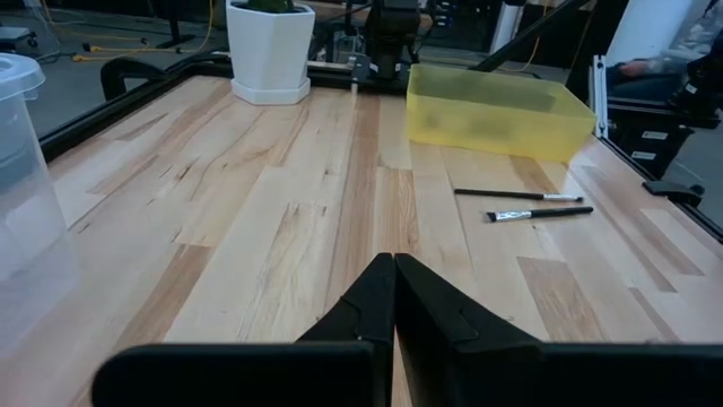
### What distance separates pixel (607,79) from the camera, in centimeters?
around 69.9 centimeters

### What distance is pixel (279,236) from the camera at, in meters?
around 0.330 meters

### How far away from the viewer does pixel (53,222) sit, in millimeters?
around 241 millimeters

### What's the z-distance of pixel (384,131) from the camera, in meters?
around 0.547 meters

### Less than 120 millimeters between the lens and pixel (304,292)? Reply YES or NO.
NO

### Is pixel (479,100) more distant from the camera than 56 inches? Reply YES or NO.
NO

